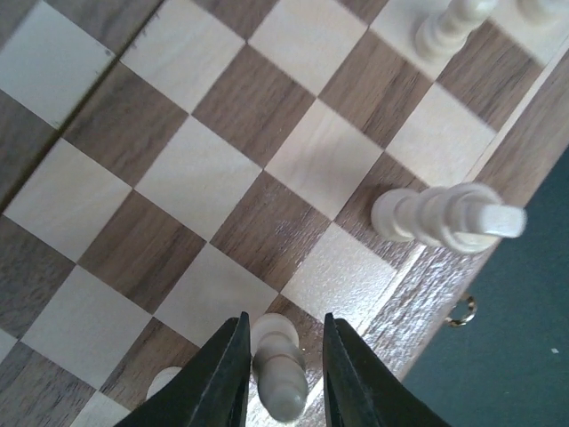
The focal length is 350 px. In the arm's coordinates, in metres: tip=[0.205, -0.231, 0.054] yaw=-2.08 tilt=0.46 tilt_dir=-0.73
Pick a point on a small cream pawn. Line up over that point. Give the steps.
Small cream pawn: at (441, 36)
Where the gripper would land: (288, 336)
Error right in the picture: about 0.050 m
Error up in the picture: about 0.091 m
Picture right, in the arm's axes = (cos(yaw), sin(yaw)) = (cos(-2.08), sin(-2.08)) = (-0.487, -0.873)
Picture up, in the arm's axes = (-sin(yaw), cos(yaw)) = (0.873, -0.487)
Move = error right * picture right + error up * picture up = 0.050 * (-0.487, -0.873) + 0.091 * (0.873, -0.487) = (0.055, -0.088) m
New position = tip + move = (0.205, -0.231) + (0.055, -0.088) = (0.260, -0.319) m
Length of the move = sqrt(0.055^2 + (-0.088)^2) = 0.104 m
Already lined up (within 0.02 m)? 0.104 >= 0.02, so no
